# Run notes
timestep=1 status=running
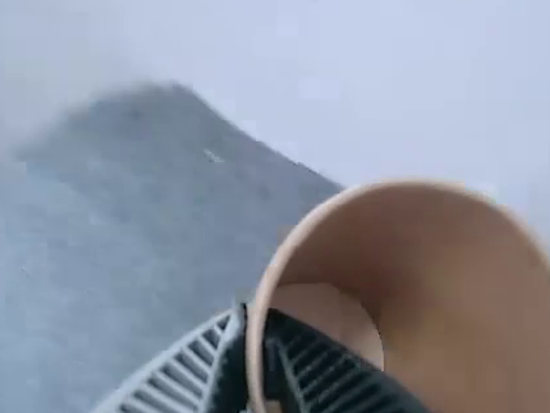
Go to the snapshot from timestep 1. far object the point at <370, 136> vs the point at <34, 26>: The point at <34, 26>
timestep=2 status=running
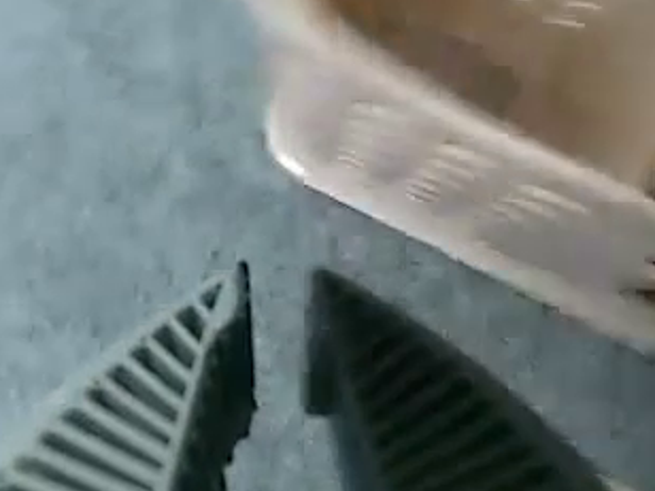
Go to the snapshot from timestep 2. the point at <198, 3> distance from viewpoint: 27.7 cm
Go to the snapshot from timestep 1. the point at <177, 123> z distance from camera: 55.5 cm
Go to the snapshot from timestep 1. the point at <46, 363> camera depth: 38.8 cm
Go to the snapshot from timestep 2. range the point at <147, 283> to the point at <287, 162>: 5.2 cm
